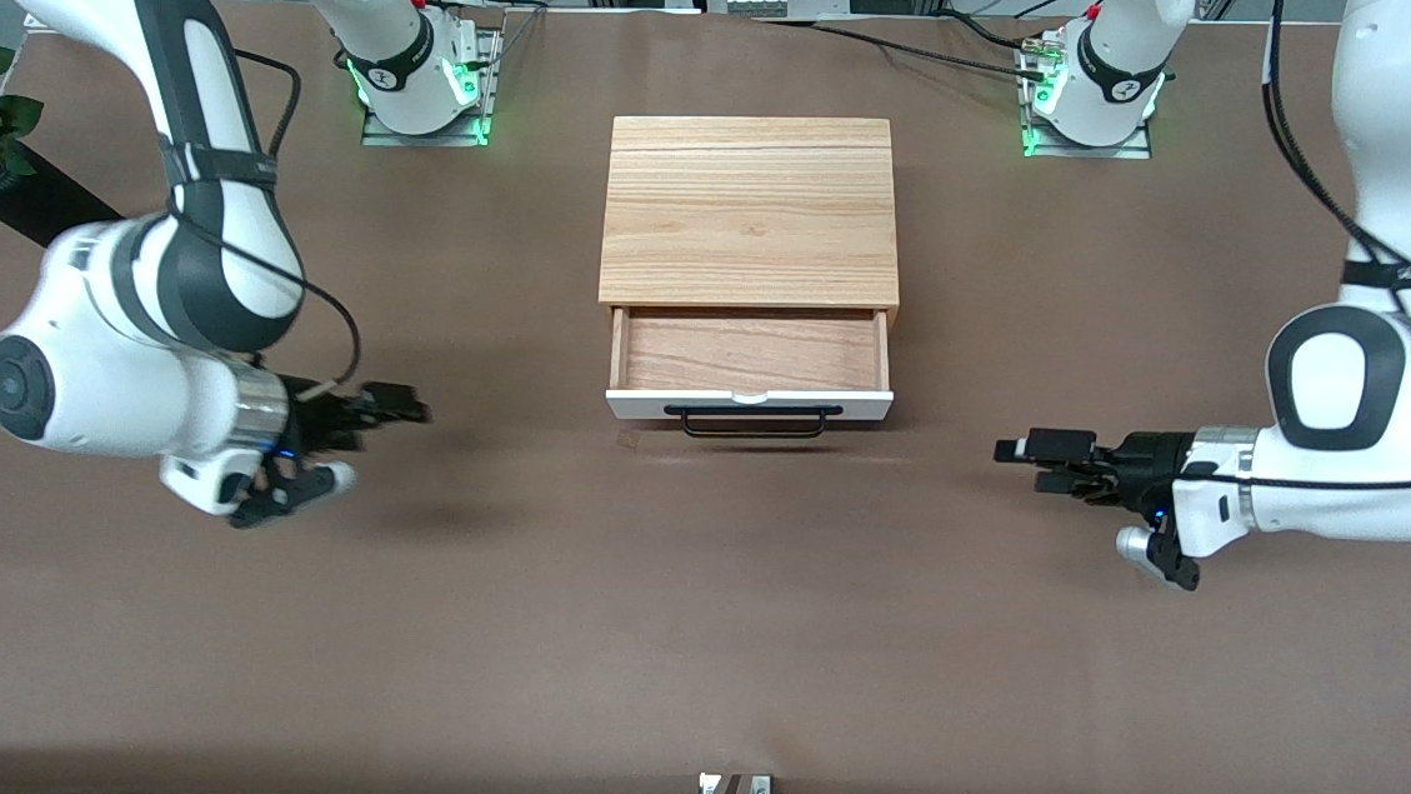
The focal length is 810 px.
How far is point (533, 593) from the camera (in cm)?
104.2
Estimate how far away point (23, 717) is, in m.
0.993
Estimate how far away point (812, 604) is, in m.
1.038
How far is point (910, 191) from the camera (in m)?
1.232
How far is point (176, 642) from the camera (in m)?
1.024
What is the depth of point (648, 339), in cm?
101.8
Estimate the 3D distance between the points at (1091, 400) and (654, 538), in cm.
62.7
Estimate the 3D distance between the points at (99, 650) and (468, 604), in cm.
46.1
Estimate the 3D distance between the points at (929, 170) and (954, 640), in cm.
69.5
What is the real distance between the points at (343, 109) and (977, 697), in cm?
126.8
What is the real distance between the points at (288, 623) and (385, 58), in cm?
76.9
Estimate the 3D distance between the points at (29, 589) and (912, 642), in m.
1.127
